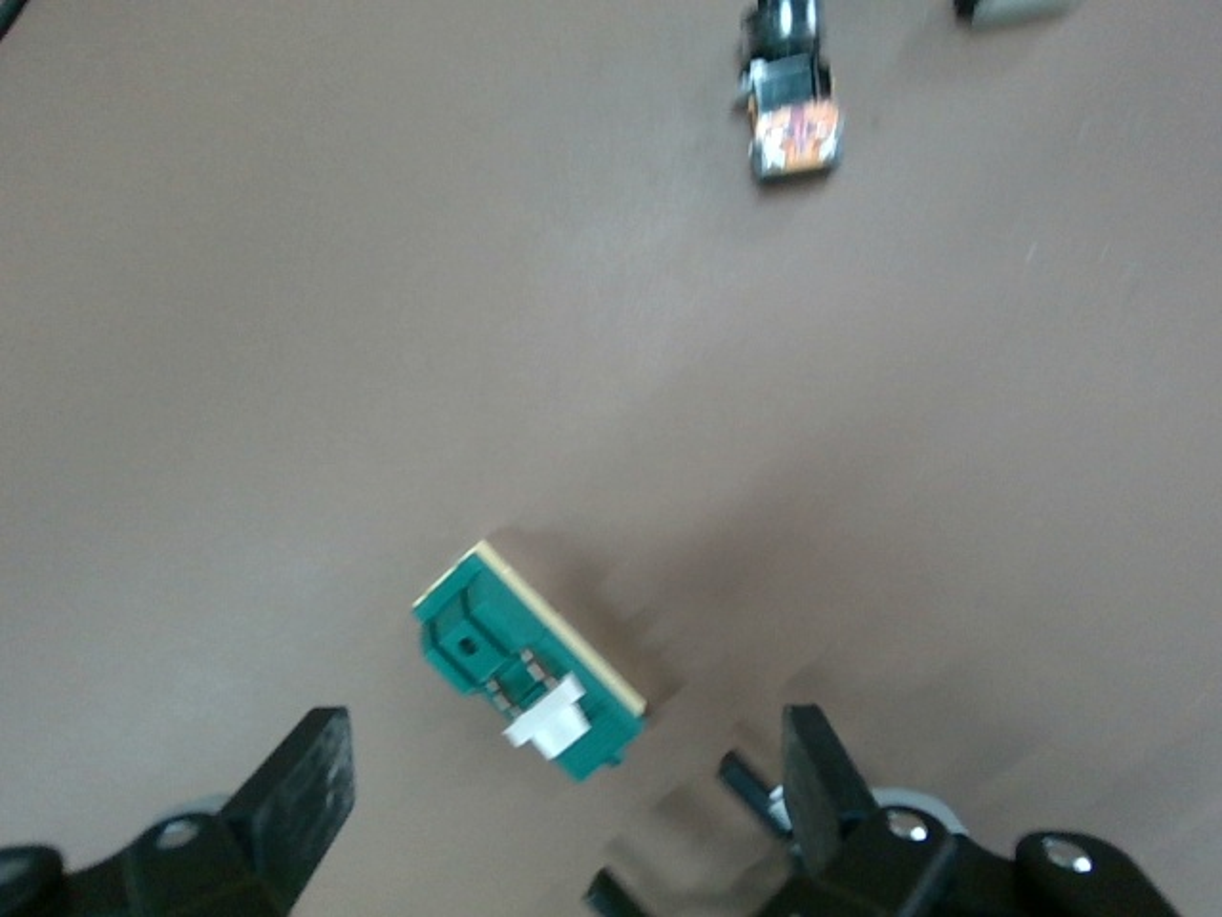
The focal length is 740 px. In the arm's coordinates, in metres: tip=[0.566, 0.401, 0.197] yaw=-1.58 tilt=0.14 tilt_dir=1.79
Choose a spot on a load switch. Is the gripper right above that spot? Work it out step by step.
Load switch: pixel (537, 669)
Spot straight below the gripper: (644, 525)
Gap right in the picture ≈ -0.046 m
Gap up in the picture ≈ -0.059 m
Picture right, in the arm's axes = (cos(yaw), sin(yaw)) = (cos(-1.58), sin(-1.58)) = (-0.009, -1.000)
Picture up, in the arm's axes = (-sin(yaw), cos(yaw)) = (1.000, -0.009)
Move = gap right × picture right + gap up × picture up = -0.046 × (-0.009, -1.000) + (-0.059) × (1.000, -0.009) = (-0.059, 0.047) m
Target = tip + move = (0.566, 0.401) + (-0.059, 0.047) = (0.507, 0.448) m
Distance to move = √((-0.059)² + 0.047²) = 0.075 m
Lined up (within 0.02 m)? 0.075 ≥ 0.02, so no
